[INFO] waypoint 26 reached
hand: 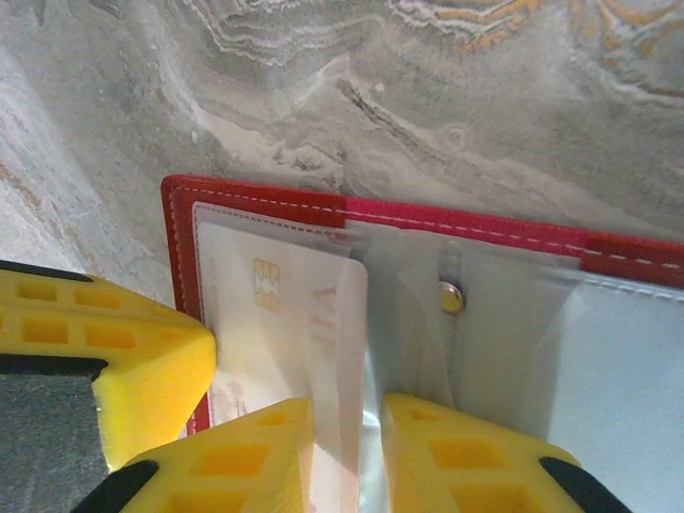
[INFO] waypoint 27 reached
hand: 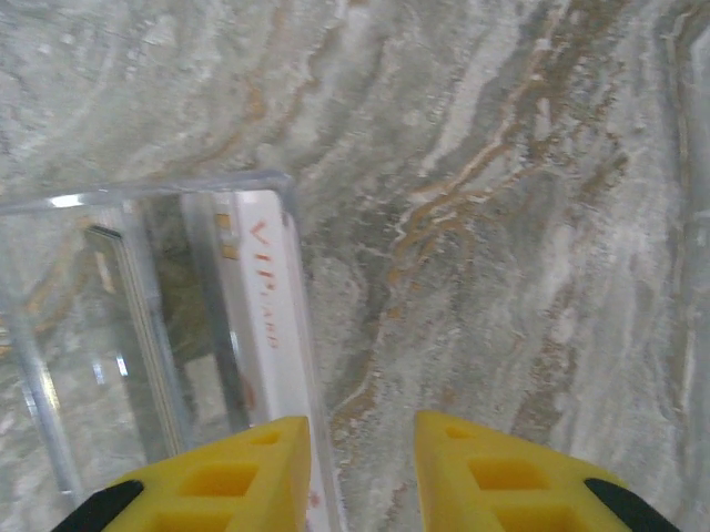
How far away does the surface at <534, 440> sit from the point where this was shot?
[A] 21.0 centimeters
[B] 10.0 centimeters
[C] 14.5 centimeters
A

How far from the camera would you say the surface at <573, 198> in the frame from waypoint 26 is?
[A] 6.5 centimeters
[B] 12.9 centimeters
A

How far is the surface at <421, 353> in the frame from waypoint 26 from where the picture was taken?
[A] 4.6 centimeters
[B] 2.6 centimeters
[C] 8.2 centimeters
C

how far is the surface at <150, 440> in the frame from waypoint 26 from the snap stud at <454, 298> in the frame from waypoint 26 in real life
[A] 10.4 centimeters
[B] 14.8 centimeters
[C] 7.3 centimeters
C

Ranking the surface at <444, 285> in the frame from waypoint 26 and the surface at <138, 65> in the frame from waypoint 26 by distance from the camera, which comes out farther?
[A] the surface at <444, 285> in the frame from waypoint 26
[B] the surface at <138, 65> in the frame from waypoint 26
B

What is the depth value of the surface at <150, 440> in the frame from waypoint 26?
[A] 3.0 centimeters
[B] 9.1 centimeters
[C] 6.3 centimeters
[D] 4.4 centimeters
B

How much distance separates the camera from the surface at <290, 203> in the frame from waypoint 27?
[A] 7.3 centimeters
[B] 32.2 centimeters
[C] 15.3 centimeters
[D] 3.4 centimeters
C

